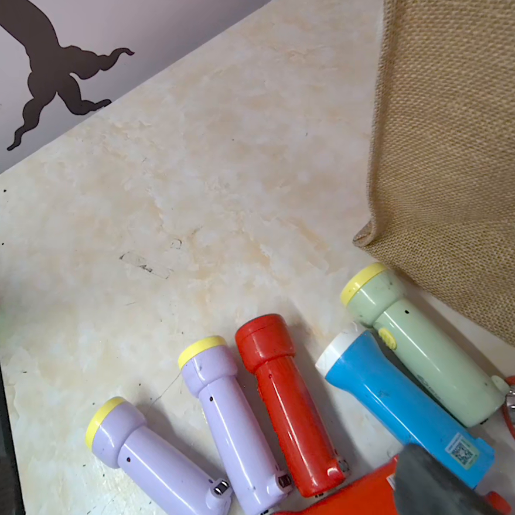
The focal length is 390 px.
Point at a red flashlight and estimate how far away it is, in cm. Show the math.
Location: (265, 345)
Edges: (268, 414), (310, 396)
Span in pixels = sqrt((310 - 268)^2 + (414 - 396)^2) = 46 px
Actual span: about 3.4 cm
Distance from the camera = focal length * actual span / span in pixels = 390 * 3.4 / 46 = 28.8 cm
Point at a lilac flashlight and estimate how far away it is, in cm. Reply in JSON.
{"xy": [195, 497], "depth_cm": 28.0}
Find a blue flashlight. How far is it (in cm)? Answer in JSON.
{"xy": [355, 365], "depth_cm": 28.5}
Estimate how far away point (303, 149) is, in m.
0.45
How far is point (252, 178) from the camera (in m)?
0.45
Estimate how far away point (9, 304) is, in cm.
46.5
